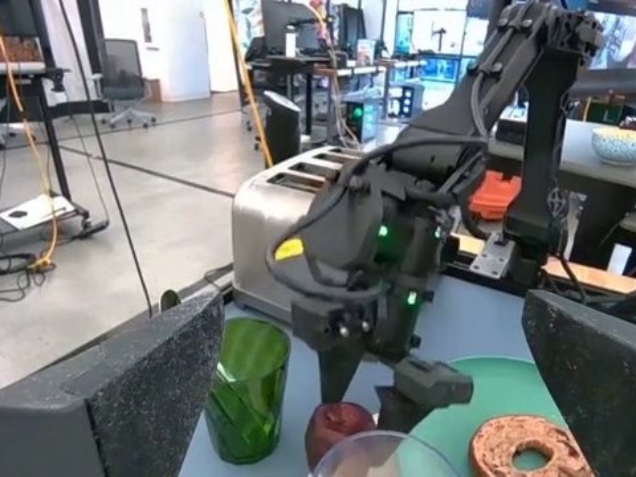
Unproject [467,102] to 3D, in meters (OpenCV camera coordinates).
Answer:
(0.130, -0.119, 0.369)

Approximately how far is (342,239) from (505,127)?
913 millimetres

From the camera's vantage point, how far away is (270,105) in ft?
5.566

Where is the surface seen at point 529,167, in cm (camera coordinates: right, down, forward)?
(29.1, -9.8, 57.7)

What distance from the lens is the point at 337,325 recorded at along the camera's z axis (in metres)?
0.320

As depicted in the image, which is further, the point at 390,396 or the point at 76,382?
the point at 390,396

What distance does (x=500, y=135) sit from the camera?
1.058 m

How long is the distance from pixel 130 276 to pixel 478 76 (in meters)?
2.500

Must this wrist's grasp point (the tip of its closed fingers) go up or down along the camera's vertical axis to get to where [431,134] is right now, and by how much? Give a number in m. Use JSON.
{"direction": "up", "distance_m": 0.106}

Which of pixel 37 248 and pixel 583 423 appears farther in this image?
pixel 37 248

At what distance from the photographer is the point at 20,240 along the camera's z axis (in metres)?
2.892

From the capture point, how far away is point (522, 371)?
1.602 feet

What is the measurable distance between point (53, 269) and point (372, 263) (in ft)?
9.015

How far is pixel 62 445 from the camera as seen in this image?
5.5 cm

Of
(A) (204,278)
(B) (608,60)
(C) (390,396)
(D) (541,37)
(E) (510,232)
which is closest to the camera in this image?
(C) (390,396)

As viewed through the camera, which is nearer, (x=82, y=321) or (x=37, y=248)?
(x=82, y=321)

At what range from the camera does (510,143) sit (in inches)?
41.02

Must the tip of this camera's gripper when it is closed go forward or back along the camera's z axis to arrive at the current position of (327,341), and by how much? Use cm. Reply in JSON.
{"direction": "forward", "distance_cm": 21.4}

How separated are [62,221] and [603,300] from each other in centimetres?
336.4

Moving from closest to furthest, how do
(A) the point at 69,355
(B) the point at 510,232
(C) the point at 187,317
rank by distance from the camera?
(C) the point at 187,317
(B) the point at 510,232
(A) the point at 69,355

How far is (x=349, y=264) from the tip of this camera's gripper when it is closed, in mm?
182

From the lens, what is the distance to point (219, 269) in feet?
8.598

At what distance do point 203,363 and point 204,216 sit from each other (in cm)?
335.1

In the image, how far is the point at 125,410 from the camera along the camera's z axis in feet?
0.221

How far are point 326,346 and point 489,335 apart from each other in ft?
1.231

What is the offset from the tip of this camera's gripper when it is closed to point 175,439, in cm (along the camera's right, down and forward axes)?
(-4.3, 1.9, -2.5)

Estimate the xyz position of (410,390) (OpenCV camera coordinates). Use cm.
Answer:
(6.6, 10.8, 30.1)
